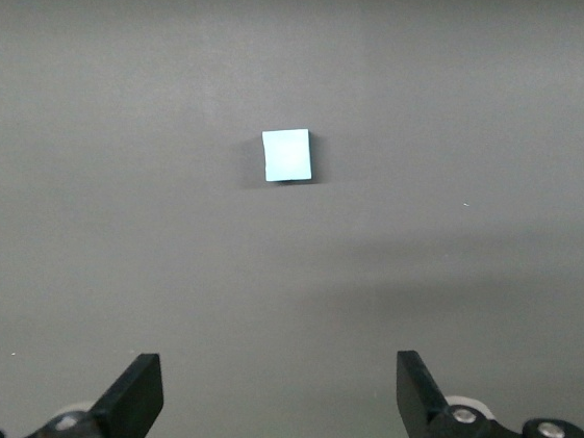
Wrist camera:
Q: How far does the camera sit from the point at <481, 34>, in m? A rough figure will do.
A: Looks like 0.52 metres.
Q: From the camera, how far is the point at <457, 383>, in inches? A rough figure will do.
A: 24 inches.
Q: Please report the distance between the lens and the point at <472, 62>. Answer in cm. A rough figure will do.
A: Roughly 53 centimetres from the viewpoint.
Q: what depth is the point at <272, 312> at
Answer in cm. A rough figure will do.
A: Maybe 61 centimetres.
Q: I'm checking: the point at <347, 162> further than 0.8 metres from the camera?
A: no
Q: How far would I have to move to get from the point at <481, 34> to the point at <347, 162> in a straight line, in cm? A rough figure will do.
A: About 24 centimetres.
